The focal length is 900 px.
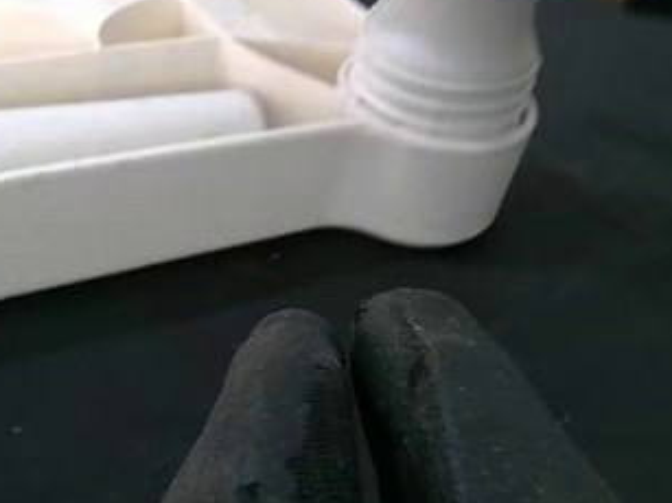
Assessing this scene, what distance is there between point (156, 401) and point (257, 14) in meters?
0.184

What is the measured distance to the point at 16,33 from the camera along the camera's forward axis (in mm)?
259

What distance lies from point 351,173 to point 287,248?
0.104ft

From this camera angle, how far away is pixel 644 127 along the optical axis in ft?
1.174

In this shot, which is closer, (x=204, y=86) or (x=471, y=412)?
(x=471, y=412)

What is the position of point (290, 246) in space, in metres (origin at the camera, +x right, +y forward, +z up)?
(-0.013, 0.271, 0.001)

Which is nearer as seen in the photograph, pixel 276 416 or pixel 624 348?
pixel 276 416

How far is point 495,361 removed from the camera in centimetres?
8.0

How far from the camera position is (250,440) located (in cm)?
7.1

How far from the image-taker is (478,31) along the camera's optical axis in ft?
0.738

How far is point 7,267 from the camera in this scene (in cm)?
21.9

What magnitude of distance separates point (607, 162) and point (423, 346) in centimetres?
27.5

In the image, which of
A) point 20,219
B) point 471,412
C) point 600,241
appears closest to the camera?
point 471,412

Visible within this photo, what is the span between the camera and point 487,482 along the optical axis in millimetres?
64

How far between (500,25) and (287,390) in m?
0.168

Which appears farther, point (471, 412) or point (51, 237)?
point (51, 237)

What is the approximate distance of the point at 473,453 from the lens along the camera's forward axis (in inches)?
2.60

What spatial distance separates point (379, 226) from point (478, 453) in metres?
0.202

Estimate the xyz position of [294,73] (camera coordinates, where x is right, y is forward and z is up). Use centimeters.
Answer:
(-1.1, 26.2, 5.2)

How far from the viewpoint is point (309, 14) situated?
1.046ft

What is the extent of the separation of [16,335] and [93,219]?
0.038 metres

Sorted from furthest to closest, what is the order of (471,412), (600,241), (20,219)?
(600,241) > (20,219) > (471,412)

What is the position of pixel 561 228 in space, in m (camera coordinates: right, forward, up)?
(0.076, 0.298, 0.007)
